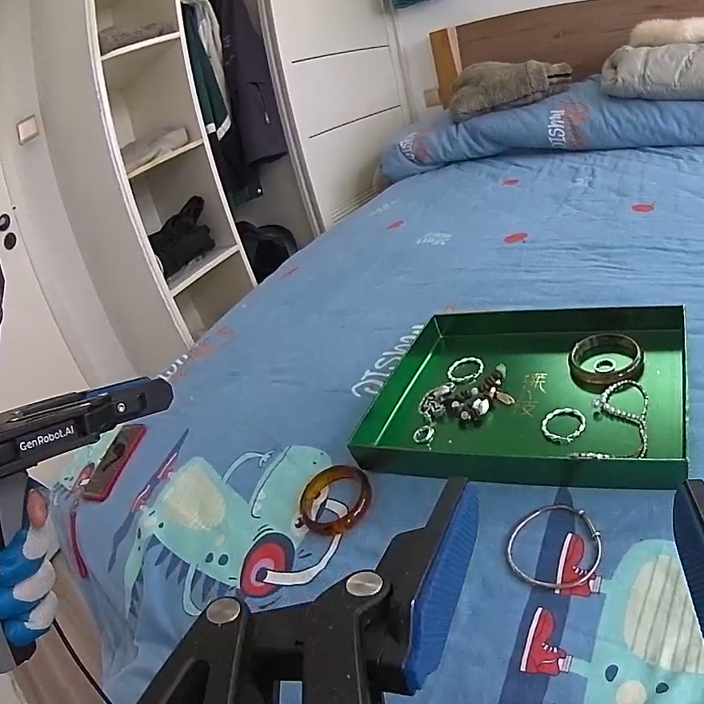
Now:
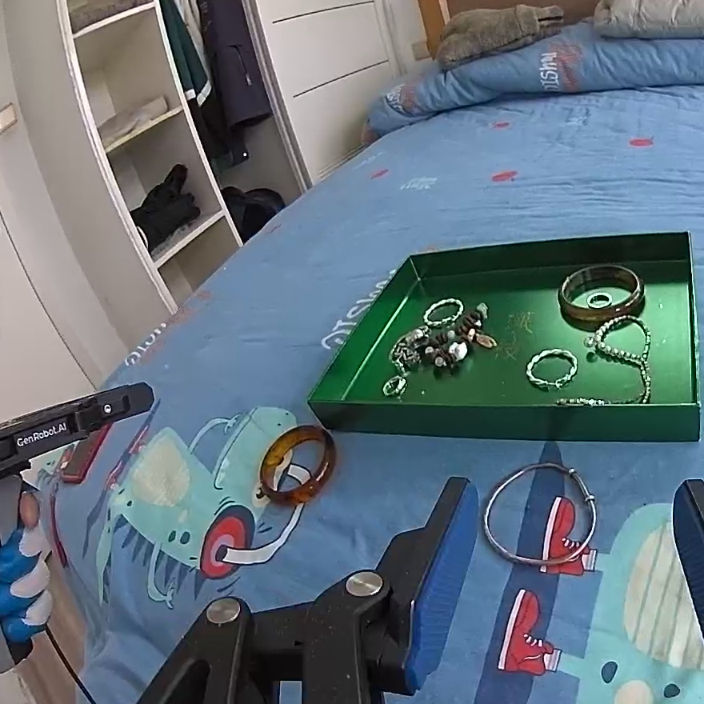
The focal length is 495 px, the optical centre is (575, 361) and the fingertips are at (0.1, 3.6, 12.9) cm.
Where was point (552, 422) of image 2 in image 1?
[564, 472]
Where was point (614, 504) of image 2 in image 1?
[616, 539]
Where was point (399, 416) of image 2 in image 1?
[429, 461]
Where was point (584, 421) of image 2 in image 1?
[591, 471]
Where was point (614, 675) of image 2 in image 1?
[615, 675]
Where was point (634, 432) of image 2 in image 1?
[633, 481]
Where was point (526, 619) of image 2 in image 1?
[543, 631]
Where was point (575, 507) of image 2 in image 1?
[584, 541]
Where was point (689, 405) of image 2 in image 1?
[679, 460]
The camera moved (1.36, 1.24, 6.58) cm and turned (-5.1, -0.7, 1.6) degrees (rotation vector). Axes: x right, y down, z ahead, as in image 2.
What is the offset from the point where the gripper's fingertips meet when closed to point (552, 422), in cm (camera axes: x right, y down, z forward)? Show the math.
Match in image 1: (564, 472)
Lens distortion: small
Without the rotation = (564, 472) rotated by (5.1, 0.7, -1.6) degrees = (573, 427)
Shift in x = 573 − 552 = 21 px
Pixels from centre = 573 − 575 = -2 px
Depth = (focal length × move right − pixels from centre × move ahead) ÷ shift = (495 × 1.36 − (-2) × 6.58) ÷ 21 = (673.2 − (-13.16)) ÷ 21 = 686.36 ÷ 21 = 32.7 cm
Right of the camera = (x − centre x) × depth ÷ focal length = (552 − 575) × 32.7 ÷ 495 = -1.5 cm
Down from the camera = (y − centre y) × depth ÷ focal length = (422 − 361) × 32.7 ÷ 495 = 4.0 cm
Offset = (right, down, depth) − fingertips = (-1.5, 4.0, 32.7) − (0.1, 3.6, 12.9) = (-1.6, 0.4, 19.8) cm
Between the fingers? no
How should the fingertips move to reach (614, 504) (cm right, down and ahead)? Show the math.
Match in image 1: (616, 539)
Lens distortion: too large to triangulate
Estimated depth ≈ 28.8 cm
Right of the camera ≈ 2.3 cm
Down from the camera ≈ 8.6 cm
Offset = (right, down, depth) − fingertips = (2.3, 8.6, 28.8) − (0.1, 3.6, 12.9) = (2.2, 5.0, 15.9) cm
Between the fingers? no
